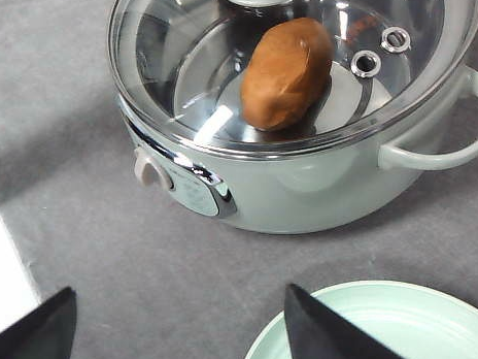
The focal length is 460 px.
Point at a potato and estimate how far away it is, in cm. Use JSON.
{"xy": [285, 77], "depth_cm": 32.8}
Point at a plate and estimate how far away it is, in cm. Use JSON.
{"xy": [428, 325], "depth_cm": 31.8}
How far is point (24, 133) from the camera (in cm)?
51.0
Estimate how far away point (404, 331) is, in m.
0.322
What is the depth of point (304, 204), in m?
0.306
